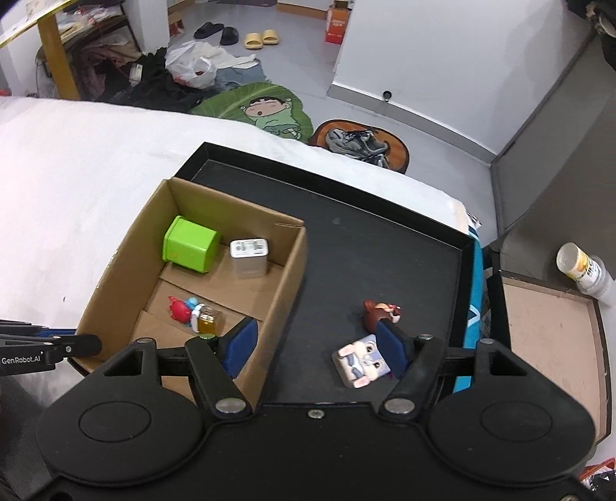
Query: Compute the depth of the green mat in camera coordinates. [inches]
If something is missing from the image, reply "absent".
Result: 44.6 inches.
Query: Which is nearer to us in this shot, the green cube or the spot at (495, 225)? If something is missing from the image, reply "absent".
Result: The green cube.
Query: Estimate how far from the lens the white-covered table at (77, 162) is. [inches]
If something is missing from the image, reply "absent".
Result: 14.1 inches.
